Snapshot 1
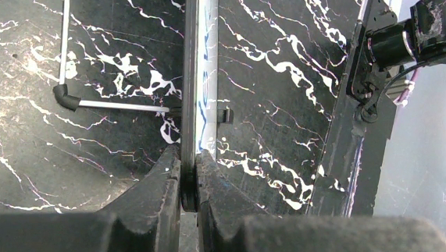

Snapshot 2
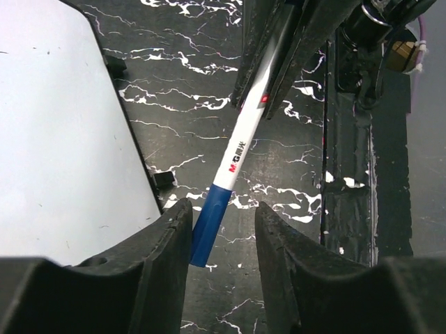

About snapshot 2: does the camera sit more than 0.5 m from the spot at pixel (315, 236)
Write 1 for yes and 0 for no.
0
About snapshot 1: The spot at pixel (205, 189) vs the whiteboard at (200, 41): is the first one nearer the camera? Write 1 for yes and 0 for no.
1
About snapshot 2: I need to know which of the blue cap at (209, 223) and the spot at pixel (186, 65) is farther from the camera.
spot at pixel (186, 65)
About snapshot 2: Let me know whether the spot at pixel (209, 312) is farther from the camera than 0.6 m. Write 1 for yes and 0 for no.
0
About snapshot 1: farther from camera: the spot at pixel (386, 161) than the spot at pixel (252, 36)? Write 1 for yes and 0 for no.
1
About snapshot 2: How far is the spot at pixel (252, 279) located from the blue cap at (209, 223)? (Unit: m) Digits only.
0.238
